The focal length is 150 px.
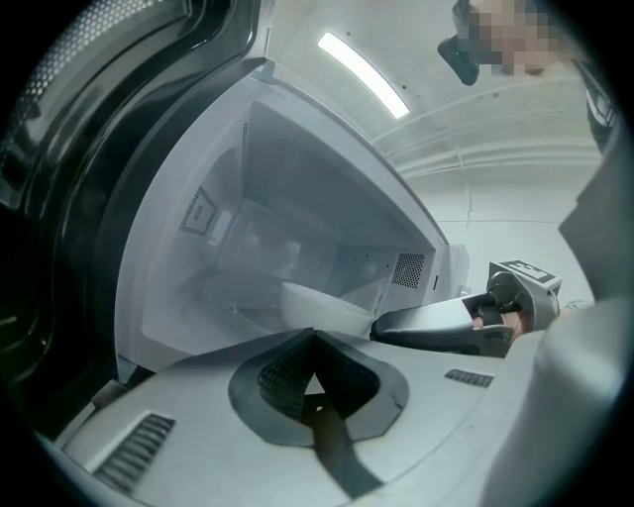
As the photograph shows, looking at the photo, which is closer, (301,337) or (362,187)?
(301,337)

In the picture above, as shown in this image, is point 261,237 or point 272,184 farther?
point 261,237

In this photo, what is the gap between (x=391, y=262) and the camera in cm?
25.6

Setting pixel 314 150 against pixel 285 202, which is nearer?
pixel 314 150

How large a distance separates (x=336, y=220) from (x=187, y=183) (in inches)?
8.62

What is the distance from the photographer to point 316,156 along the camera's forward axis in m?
0.122

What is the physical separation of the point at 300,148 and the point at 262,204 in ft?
0.766

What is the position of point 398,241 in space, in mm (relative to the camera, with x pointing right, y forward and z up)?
(132, 222, 21)

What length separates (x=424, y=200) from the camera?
6.604ft

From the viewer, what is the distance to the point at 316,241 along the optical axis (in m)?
0.396

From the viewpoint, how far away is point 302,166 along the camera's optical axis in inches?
5.64

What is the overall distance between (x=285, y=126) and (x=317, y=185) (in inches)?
3.17

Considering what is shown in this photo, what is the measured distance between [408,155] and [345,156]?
297.7 cm

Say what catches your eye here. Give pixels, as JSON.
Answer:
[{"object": "bowl", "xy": [322, 305]}]

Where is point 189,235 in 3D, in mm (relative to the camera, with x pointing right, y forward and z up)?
(-171, 165, 26)

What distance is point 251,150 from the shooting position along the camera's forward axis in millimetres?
134

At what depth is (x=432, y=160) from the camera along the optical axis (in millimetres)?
1602

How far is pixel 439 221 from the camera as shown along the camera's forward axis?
171.7 centimetres
